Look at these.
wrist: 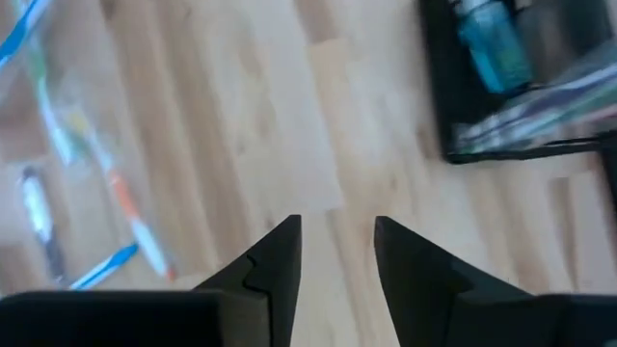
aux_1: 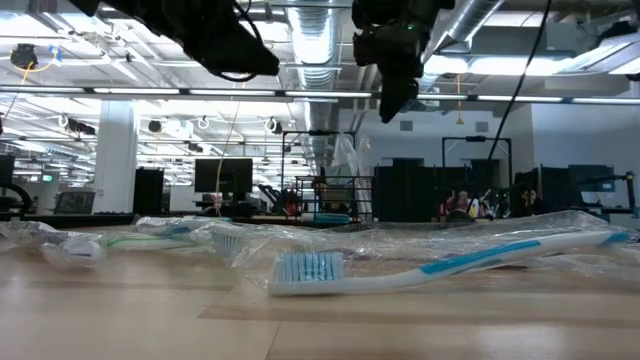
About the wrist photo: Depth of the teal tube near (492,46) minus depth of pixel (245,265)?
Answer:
Depth difference is 18.1 cm.
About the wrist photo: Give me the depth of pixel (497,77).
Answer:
Around 24.9 cm.
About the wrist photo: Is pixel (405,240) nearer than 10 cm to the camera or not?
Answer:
Yes.
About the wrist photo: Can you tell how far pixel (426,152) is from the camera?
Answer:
It's roughly 28.2 cm from the lens.
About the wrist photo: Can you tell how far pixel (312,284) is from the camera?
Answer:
The camera is 29.1 cm from pixel (312,284).
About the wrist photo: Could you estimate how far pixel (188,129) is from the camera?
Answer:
It's roughly 29.2 cm from the lens.
